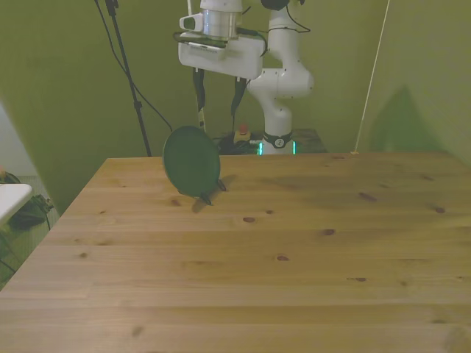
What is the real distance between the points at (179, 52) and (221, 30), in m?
0.13
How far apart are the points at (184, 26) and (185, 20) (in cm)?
1.2
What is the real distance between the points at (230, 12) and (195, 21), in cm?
7.9
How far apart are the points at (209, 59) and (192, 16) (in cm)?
9.0
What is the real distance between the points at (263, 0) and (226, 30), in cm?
10.9
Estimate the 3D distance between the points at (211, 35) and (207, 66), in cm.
7.9
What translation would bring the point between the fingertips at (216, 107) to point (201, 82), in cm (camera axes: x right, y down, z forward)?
-3.5, -5.4, -2.8
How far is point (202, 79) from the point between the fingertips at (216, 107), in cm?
7.4
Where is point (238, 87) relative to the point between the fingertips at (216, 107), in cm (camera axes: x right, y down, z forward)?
5.3, -2.9, -6.6
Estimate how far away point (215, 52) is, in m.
0.62
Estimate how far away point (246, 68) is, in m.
0.61
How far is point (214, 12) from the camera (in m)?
0.55
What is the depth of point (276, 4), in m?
0.60
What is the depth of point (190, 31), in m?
0.61
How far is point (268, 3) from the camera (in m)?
0.60
